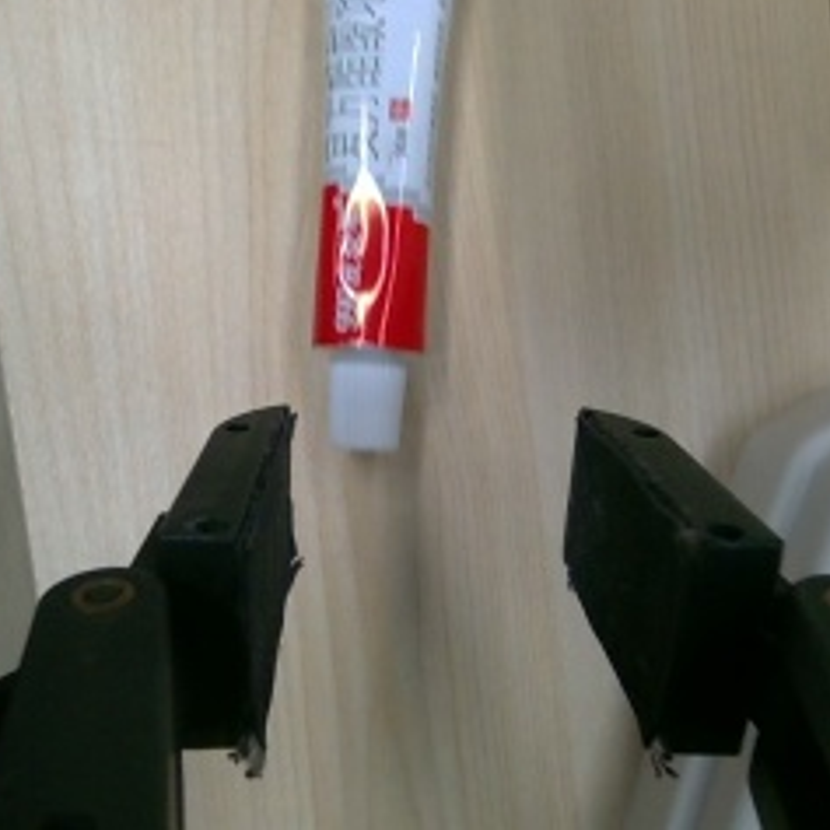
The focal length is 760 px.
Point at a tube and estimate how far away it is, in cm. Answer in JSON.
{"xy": [376, 127], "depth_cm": 13.5}
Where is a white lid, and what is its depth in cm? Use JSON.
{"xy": [369, 372], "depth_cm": 13.6}
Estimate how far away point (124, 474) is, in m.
0.155
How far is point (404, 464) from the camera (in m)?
0.156
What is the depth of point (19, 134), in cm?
15.2
